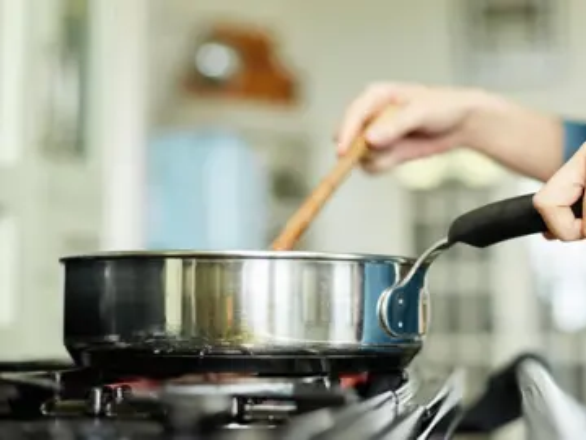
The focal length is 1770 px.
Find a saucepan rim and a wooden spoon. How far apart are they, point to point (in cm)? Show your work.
Saucepan rim: pixel (240, 256), depth ~ 111.8 cm
Wooden spoon: pixel (324, 191), depth ~ 135.7 cm
Gap across the image ~ 6.4 cm
Depth gap = 135.7 - 111.8 = 23.9 cm
Straight-line distance = sqrt(gap across the image**2 + depth gap**2) = sqrt(6.4**2 + 23.9**2) = 24.7 cm
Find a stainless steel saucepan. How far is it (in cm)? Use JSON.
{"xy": [287, 300], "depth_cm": 112.5}
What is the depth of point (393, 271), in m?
1.17
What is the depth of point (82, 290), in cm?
117.4
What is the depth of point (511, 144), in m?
1.47
